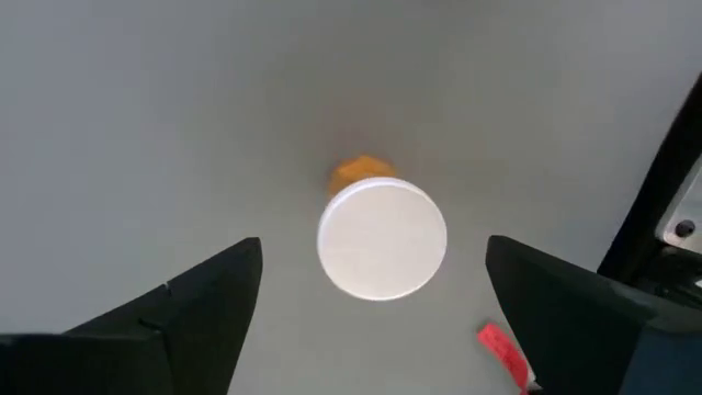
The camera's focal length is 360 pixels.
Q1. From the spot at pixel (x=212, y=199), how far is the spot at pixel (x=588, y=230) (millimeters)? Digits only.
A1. 201

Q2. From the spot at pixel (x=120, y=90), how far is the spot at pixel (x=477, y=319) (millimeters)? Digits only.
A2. 223

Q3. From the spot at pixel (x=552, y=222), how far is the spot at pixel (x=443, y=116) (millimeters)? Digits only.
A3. 83

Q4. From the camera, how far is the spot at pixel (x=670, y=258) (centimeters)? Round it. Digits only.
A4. 18

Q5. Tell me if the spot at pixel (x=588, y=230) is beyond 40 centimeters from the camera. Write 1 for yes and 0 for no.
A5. 0

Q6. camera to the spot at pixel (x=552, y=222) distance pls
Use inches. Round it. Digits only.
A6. 7

